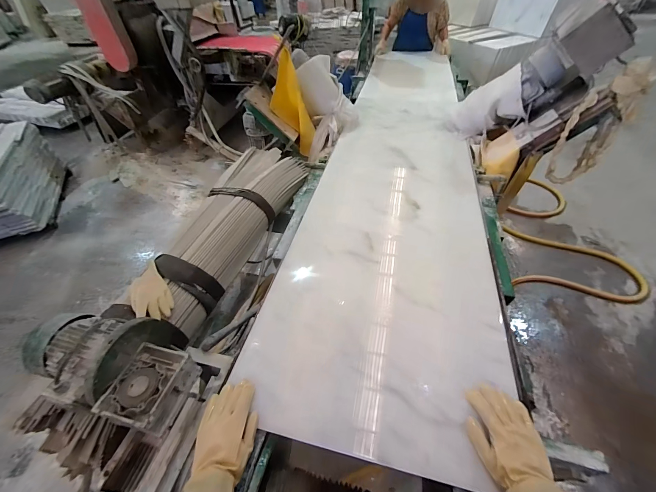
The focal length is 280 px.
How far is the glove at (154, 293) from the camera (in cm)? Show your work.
Endpoints: (152, 260), (152, 318)
True size ≈ 18.1 cm
Size in pixels = 318 - 260 = 58 px
Depth = focal length × true size / size in pixels = 280 × 18.1 / 58 = 87.4 cm
